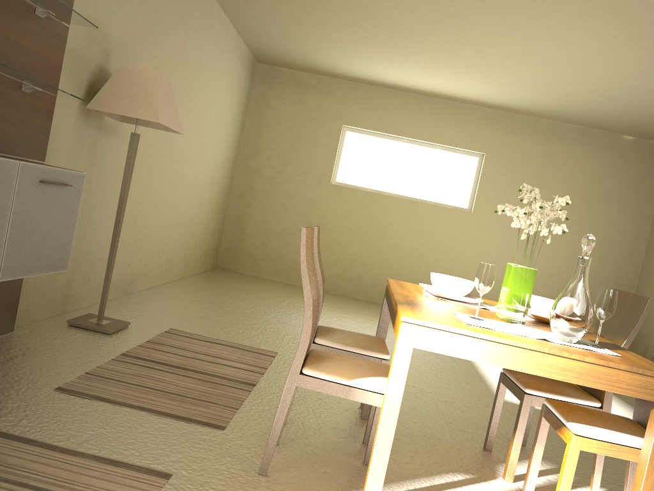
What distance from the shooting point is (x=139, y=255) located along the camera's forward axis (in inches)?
206

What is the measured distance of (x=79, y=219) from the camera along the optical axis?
400 cm

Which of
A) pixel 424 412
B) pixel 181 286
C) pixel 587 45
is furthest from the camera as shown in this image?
pixel 181 286

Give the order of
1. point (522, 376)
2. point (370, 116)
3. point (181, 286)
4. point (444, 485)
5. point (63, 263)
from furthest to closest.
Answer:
1. point (370, 116)
2. point (181, 286)
3. point (63, 263)
4. point (522, 376)
5. point (444, 485)

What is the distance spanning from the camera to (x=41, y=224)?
9.38 ft

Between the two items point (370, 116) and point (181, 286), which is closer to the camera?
point (181, 286)

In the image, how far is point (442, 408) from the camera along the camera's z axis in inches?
147

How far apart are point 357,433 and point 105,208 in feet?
8.71

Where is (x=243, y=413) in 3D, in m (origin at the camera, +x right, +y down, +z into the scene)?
(-0.43, 0.86, 2.91)

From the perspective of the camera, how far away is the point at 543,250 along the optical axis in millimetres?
7868

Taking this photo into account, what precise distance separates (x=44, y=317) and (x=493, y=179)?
6018 mm

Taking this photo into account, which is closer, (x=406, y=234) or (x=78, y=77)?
(x=78, y=77)

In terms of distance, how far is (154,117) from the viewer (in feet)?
11.9

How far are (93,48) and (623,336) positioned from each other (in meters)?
3.57

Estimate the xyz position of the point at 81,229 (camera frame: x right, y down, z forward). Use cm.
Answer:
(-176, -12, 406)

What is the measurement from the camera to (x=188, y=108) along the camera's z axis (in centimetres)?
567

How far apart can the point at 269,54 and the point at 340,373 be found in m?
6.03

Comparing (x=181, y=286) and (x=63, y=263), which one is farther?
(x=181, y=286)

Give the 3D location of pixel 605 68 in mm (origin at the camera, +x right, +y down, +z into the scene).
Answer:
(2648, -1683, 5379)

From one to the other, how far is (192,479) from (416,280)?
6135 millimetres

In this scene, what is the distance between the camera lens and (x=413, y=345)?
2005mm

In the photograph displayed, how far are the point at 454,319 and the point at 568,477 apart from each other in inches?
30.3

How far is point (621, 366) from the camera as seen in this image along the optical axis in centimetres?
195
